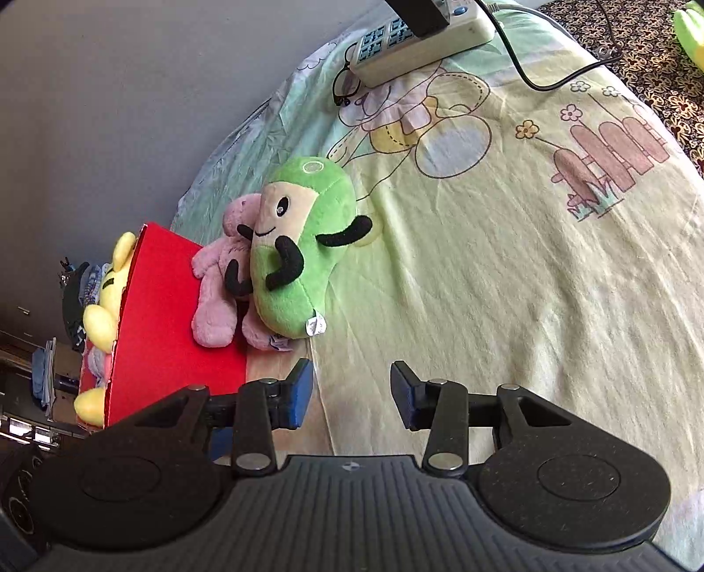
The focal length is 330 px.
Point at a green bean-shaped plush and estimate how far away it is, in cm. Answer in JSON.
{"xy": [299, 255], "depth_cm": 19.4}
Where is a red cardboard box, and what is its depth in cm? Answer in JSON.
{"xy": [172, 317], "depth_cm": 24.7}
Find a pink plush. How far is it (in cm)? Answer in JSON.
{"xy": [219, 281], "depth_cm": 26.8}
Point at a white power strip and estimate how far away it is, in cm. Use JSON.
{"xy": [424, 43], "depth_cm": 24.8}
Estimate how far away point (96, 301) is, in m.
0.717
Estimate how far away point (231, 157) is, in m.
0.531
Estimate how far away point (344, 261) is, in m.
0.255
